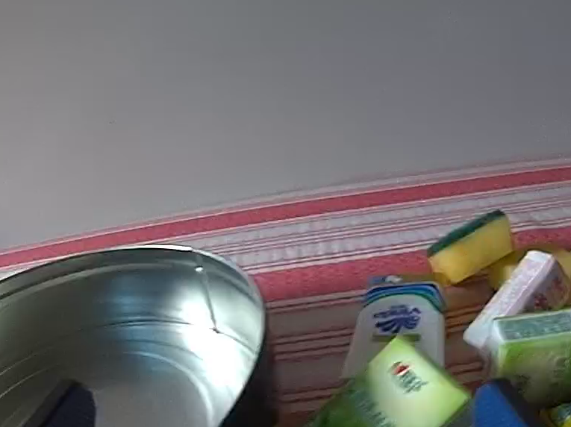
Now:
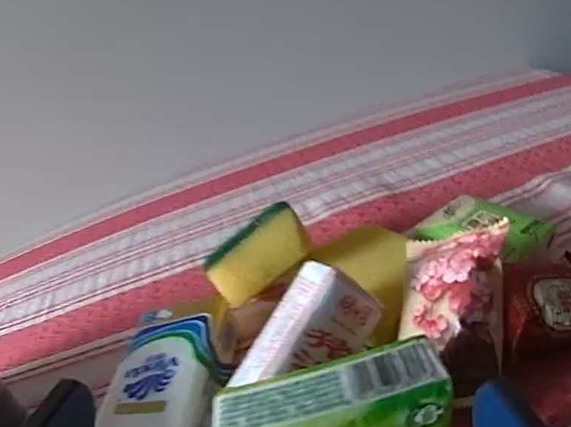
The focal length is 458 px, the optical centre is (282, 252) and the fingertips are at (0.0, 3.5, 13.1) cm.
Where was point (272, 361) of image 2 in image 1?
[511, 310]
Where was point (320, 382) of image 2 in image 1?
[559, 317]
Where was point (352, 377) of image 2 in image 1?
out of view
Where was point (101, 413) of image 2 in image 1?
[355, 342]
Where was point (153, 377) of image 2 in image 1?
[401, 319]
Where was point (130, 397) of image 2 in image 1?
[384, 331]
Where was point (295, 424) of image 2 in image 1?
[551, 337]
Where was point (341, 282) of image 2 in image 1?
[556, 266]
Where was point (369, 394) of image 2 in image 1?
out of view
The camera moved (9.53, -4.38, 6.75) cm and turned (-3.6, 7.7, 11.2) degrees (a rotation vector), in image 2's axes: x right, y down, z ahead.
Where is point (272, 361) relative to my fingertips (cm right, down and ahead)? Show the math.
Match in image 1: (511, 310)
Lens distortion: too large to triangulate
Depth by eye ≈ 16.3 cm
Right of the camera = (x - centre x) × depth / focal length = (272 - 282) × 16.3 / 458 = -0.4 cm
Down from the camera = (y - centre y) × depth / focal length = (361 - 252) × 16.3 / 458 = 3.9 cm
Offset = (right, down, depth) - fingertips = (-0.4, 3.9, 16.3) - (0.0, 3.5, 13.1) = (-0.4, 0.4, 3.2) cm
Between the fingers? no
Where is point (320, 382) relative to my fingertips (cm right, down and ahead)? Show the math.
Match in image 1: (559, 317)
Lens distortion: too large to triangulate
Depth by eye ≈ 13.4 cm
Right of the camera = (x - centre x) × depth / focal length = (320 - 282) × 13.4 / 458 = 1.1 cm
Down from the camera = (y - centre y) × depth / focal length = (382 - 252) × 13.4 / 458 = 3.8 cm
Offset = (right, down, depth) - fingertips = (1.1, 3.8, 13.4) - (0.0, 3.5, 13.1) = (1.1, 0.3, 0.3) cm
Between the fingers? yes
